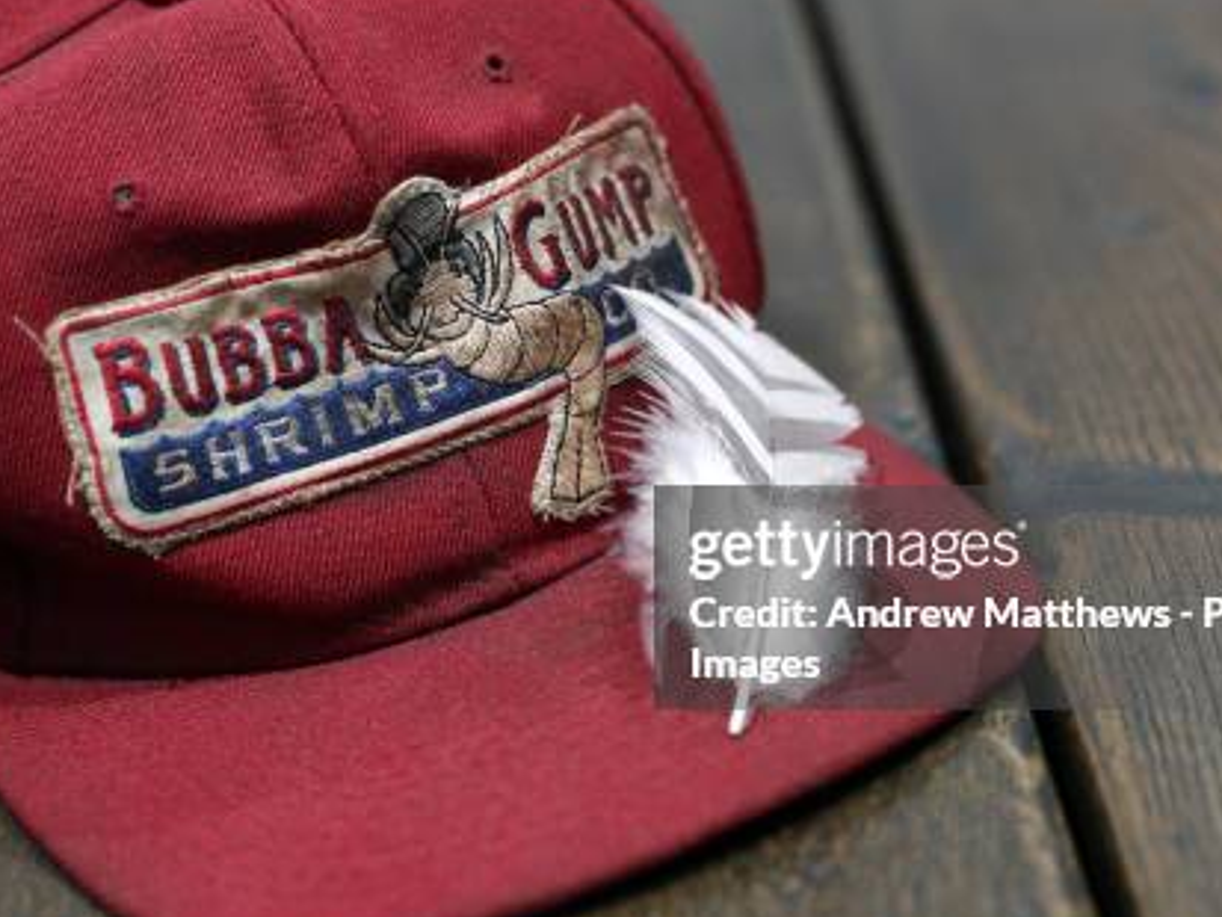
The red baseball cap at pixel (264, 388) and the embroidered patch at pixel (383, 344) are 2.2 centimeters apart.
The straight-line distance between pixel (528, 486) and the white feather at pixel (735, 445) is 3.7 centimeters.
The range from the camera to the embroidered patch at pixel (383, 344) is 52.3 centimeters.
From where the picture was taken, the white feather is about 52.9 centimeters away.
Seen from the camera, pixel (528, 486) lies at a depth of 52.8 centimeters.
